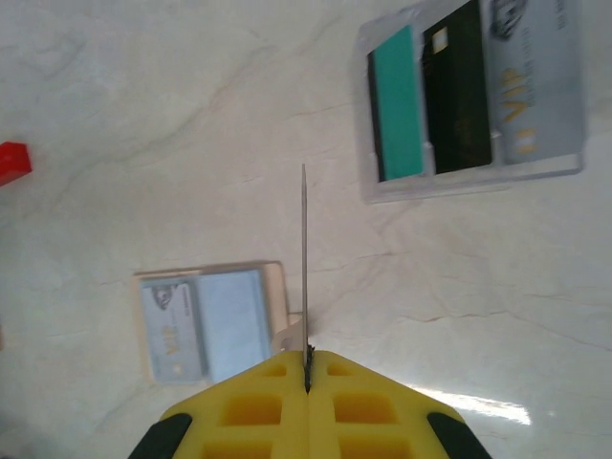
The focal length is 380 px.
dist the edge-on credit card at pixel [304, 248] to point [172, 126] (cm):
16
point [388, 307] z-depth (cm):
27
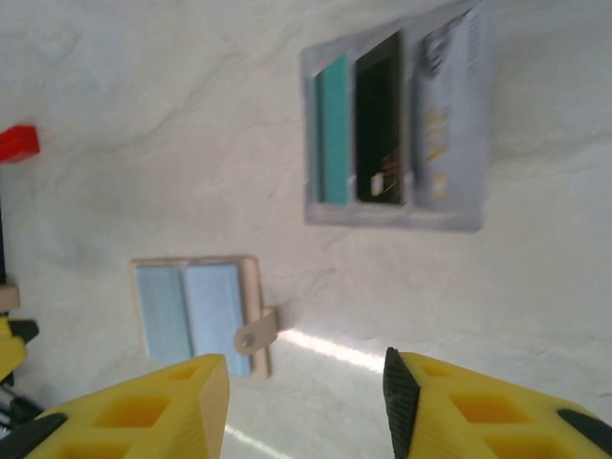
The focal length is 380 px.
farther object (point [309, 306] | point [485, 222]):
point [309, 306]
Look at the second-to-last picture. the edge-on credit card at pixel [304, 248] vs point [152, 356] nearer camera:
edge-on credit card at pixel [304, 248]
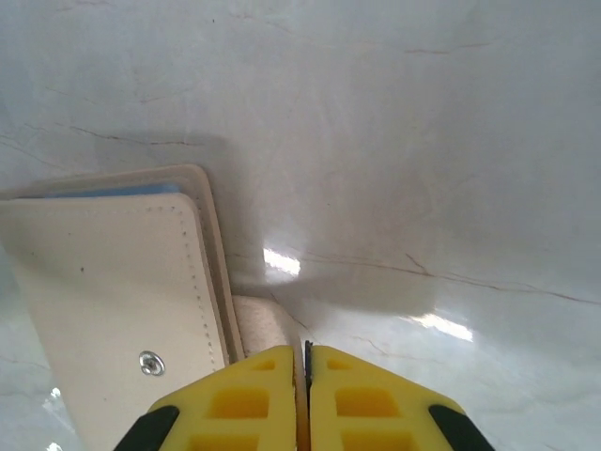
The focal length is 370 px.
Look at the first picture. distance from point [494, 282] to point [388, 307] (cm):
7
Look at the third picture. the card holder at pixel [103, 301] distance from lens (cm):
11
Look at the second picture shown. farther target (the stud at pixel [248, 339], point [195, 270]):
point [195, 270]
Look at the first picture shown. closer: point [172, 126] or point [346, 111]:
point [346, 111]
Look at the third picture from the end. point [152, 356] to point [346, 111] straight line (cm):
27
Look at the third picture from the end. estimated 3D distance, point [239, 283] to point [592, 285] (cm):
24
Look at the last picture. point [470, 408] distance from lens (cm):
11
